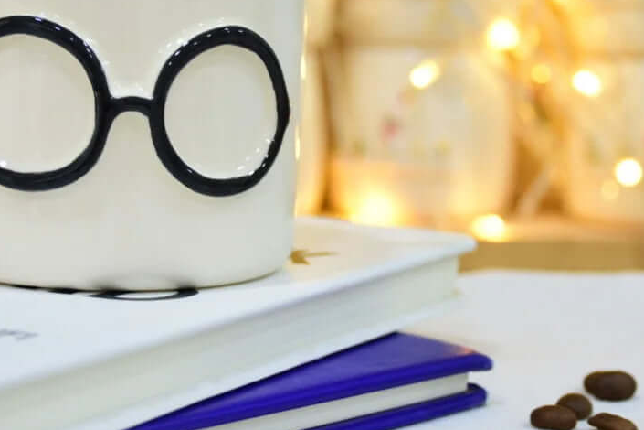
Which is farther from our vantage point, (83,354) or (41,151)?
(41,151)

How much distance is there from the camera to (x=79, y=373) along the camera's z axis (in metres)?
0.33

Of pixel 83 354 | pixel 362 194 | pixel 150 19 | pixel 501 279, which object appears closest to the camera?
pixel 83 354

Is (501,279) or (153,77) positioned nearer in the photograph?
(153,77)

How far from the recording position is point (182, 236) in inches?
16.2

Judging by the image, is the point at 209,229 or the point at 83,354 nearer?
the point at 83,354

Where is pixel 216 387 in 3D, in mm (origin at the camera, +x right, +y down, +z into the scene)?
(-30, 48, 373)

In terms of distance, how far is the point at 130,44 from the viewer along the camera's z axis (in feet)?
1.30

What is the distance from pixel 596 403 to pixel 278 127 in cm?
15

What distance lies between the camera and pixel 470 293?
2.05ft

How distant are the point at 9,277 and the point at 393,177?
60cm

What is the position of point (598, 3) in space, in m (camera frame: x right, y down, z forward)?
(0.21, -0.16, 1.00)

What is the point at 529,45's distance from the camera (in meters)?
1.02

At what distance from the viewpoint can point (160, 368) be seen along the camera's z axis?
356 mm

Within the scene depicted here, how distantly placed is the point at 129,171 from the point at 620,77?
676mm

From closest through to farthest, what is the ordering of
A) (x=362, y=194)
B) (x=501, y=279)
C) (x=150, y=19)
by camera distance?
(x=150, y=19) < (x=501, y=279) < (x=362, y=194)

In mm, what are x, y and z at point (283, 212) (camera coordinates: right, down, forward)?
(-13, -1, 441)

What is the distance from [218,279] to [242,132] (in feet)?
0.16

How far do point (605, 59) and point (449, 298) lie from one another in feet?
1.89

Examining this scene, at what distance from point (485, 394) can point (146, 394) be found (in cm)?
14

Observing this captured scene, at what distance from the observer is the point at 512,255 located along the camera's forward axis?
3.18 ft

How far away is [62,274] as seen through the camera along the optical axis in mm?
407

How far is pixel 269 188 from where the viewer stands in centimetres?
43
